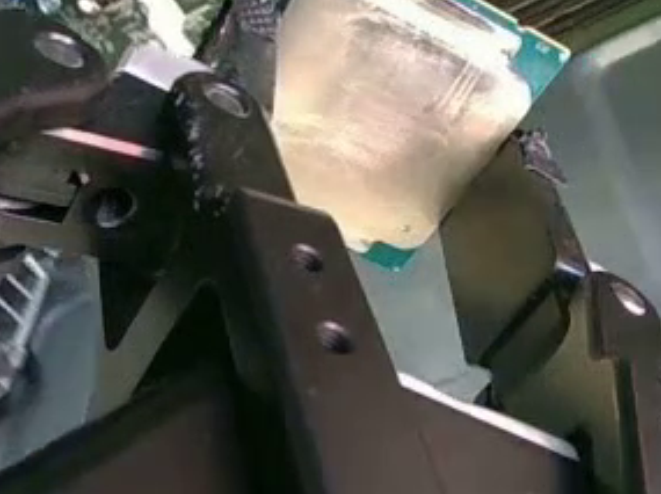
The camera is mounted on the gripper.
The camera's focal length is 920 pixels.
[request] Which has the larger depth value, the cpu seen at [397, 110] or the spot at pixel [499, 381]?
[reply] cpu seen at [397, 110]
[request] closer one? the spot at pixel [251, 86] / the spot at pixel [321, 144]
[reply] spot at pixel [251, 86]
[request] Quick one: depth of the spot at pixel [571, 409]? (Unit: cm) A rough figure will do.
[reply] 10
[request] At what distance from the camera does the spot at pixel [337, 242] appear? (Unit: cm) A rough figure will do.
[reply] 9
